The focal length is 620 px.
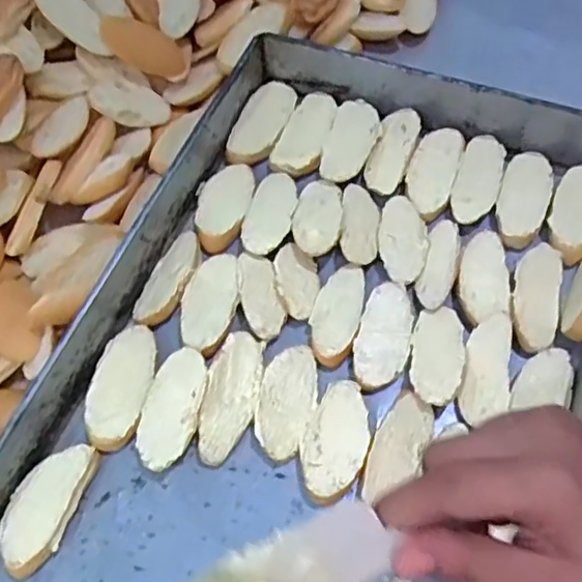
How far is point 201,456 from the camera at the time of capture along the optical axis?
46.0 cm

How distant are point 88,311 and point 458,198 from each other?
0.323 metres

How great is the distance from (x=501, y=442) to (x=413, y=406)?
203 millimetres

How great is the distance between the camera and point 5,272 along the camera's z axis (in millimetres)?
546

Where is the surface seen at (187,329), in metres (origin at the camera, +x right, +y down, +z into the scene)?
(-0.083, 0.031, 0.505)

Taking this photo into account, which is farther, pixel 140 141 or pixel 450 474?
pixel 140 141

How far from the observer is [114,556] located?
1.455 feet

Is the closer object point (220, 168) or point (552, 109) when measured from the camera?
point (552, 109)

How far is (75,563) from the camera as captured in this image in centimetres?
44.1

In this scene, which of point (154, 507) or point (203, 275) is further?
point (203, 275)

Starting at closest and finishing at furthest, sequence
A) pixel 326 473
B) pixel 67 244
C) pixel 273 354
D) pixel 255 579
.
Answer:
1. pixel 255 579
2. pixel 326 473
3. pixel 273 354
4. pixel 67 244

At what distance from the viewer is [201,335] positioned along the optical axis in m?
0.497

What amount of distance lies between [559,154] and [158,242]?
365 millimetres

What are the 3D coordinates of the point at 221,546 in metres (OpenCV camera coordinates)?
(-0.050, 0.181, 0.442)

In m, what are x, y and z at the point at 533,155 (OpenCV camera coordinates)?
(0.217, -0.121, 0.558)

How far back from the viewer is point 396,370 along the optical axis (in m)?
0.481

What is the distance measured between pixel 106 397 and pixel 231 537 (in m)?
0.141

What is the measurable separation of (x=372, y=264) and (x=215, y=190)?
15.7 centimetres

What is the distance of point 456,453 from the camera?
0.266m

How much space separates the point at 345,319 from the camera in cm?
49.4

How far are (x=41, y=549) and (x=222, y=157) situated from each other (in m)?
0.357

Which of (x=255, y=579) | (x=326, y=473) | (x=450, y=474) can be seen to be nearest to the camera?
(x=255, y=579)

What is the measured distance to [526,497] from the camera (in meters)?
0.238
